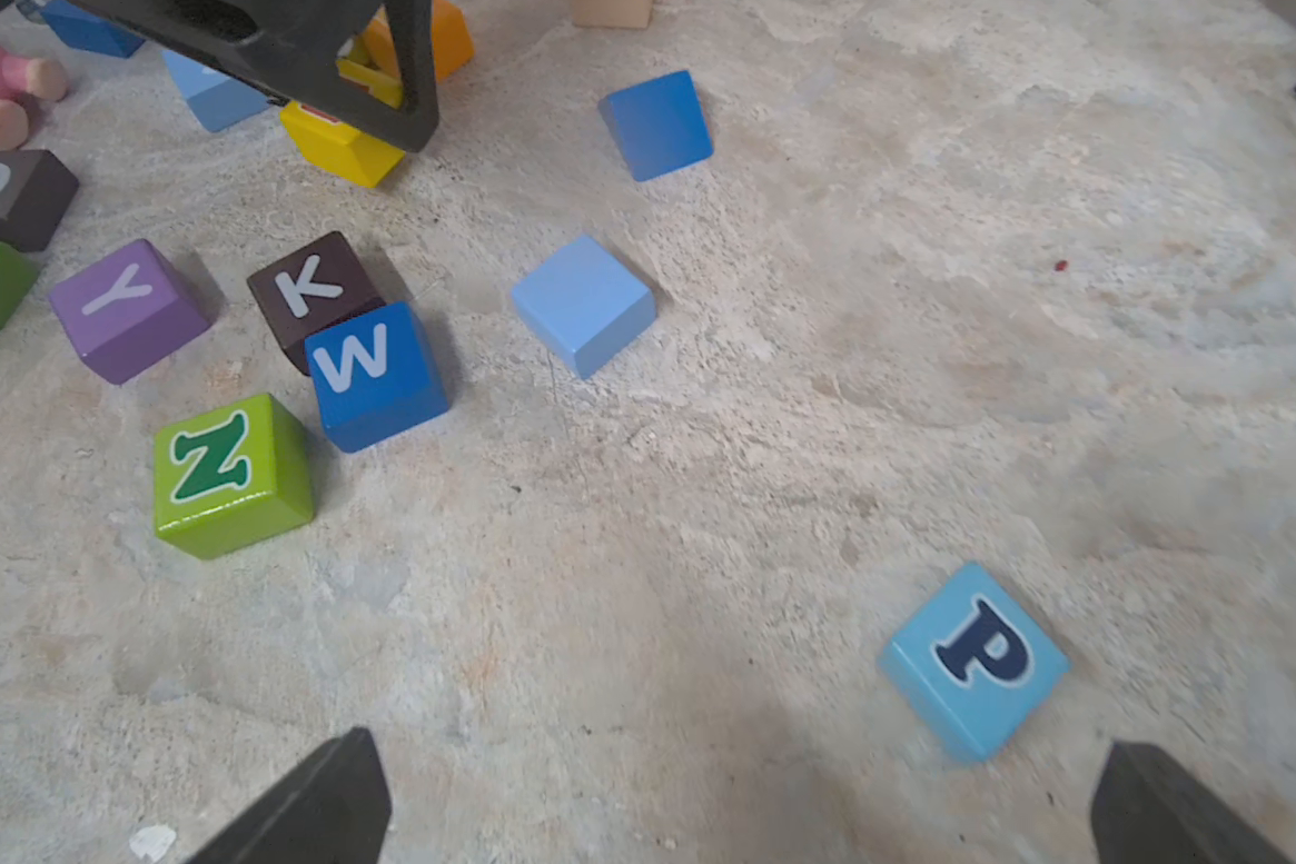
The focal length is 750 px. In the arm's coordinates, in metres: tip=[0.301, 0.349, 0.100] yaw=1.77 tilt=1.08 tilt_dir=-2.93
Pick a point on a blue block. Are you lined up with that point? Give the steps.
Blue block: at (971, 662)
Going straight down, the gripper lands at: (742, 837)
Gap right in the picture ≈ 0.051 m
Gap up in the picture ≈ 0.031 m
Picture right, in the arm's axes = (cos(yaw), sin(yaw)) = (cos(1.77), sin(1.77)) = (-0.198, 0.980)
Picture up, in the arm's axes = (-sin(yaw), cos(yaw)) = (-0.980, -0.198)
Move = gap right × picture right + gap up × picture up = 0.051 × (-0.198, 0.980) + 0.031 × (-0.980, -0.198) = (-0.040, 0.044) m
Target = tip + move = (0.301, 0.349) + (-0.040, 0.044) = (0.261, 0.393) m
Length of the move = √((-0.040)² + 0.044²) = 0.059 m
Lined up (within 0.02 m)? 0.059 ≥ 0.02, so no
